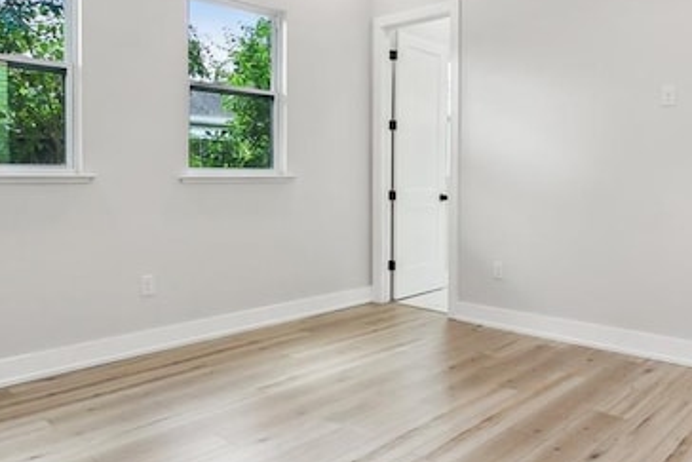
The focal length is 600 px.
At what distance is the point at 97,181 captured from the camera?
11.8 ft

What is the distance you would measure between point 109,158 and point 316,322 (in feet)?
5.96

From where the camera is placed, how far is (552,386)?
307 cm

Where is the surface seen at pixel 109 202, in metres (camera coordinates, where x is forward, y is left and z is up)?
(3.67, 1.35, 0.18)

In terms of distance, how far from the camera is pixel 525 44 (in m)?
3.91

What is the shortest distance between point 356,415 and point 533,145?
2.17m

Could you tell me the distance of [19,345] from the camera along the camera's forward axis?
345cm

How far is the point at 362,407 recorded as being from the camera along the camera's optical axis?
9.55 ft

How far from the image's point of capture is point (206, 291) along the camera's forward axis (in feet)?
13.6

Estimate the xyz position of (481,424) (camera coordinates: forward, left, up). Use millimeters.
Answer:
(2662, -605, -840)

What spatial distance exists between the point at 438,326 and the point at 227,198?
1.73 meters

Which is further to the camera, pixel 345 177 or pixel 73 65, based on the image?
pixel 345 177

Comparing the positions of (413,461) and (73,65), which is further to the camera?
(73,65)

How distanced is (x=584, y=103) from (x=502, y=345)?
164 cm

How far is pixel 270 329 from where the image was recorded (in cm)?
434

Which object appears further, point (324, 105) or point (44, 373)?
point (324, 105)

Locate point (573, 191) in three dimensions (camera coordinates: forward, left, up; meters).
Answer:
(3.75, -1.50, 0.26)

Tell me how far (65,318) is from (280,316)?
1.43 m

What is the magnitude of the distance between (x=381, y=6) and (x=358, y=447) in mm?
3601

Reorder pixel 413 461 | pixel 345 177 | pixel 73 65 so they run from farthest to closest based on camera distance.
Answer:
pixel 345 177, pixel 73 65, pixel 413 461

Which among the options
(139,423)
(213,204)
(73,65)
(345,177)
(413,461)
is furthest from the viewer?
(345,177)

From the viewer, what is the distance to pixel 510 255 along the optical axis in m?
4.16

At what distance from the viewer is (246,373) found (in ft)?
11.3
